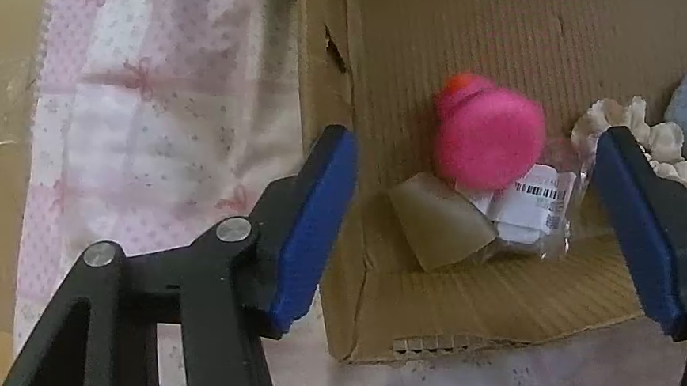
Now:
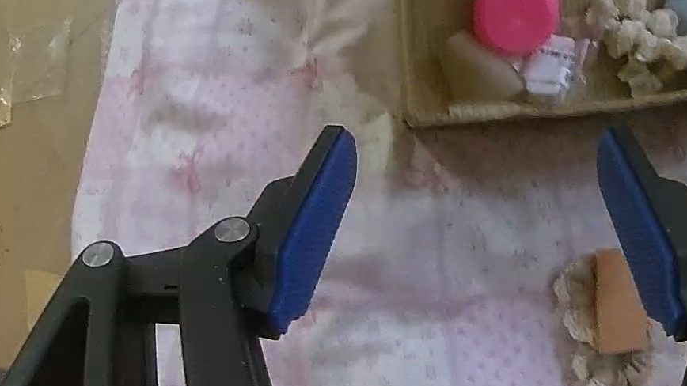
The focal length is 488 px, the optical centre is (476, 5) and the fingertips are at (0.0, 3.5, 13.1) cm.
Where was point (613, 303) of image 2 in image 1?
out of view
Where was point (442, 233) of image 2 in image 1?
out of view
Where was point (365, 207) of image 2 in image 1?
out of view
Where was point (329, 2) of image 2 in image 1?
[257, 120]
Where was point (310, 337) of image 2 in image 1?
out of view
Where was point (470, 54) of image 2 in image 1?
[429, 204]
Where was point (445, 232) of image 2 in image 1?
out of view
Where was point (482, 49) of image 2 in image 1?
[444, 195]
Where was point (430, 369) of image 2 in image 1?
out of view
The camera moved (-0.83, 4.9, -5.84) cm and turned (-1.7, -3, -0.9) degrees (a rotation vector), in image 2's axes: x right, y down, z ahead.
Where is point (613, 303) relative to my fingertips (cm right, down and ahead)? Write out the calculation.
In image 1: out of view, so can't triangulate
Estimated depth: about 17.8 cm
Right of the camera: about 6.0 cm
Down from the camera: about 13.0 cm
From the fingertips = (right, down, depth) - fingertips = (6.0, 13.0, 17.8) - (0.0, 3.5, 13.1) = (6.0, 9.5, 4.7) cm
Between the fingers? no
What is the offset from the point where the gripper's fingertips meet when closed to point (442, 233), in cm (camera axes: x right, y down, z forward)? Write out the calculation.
In image 1: out of view, so can't triangulate
Estimated depth: about 20.5 cm
Right of the camera: about -1.5 cm
Down from the camera: about 10.4 cm
From the fingertips = (right, down, depth) - fingertips = (-1.5, 10.4, 20.5) - (0.0, 3.5, 13.1) = (-1.5, 6.9, 7.4) cm
Between the fingers? no
